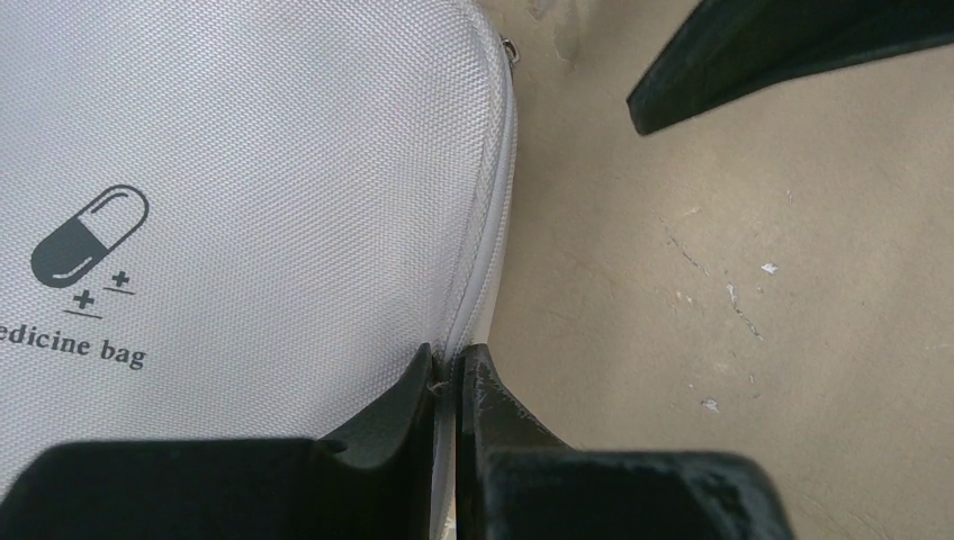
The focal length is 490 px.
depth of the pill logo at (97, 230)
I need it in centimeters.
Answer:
Approximately 15.4 cm.
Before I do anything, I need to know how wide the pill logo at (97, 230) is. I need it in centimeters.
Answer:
That'd be about 1.7 cm.
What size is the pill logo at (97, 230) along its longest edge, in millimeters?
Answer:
I make the pill logo at (97, 230) about 42 mm.
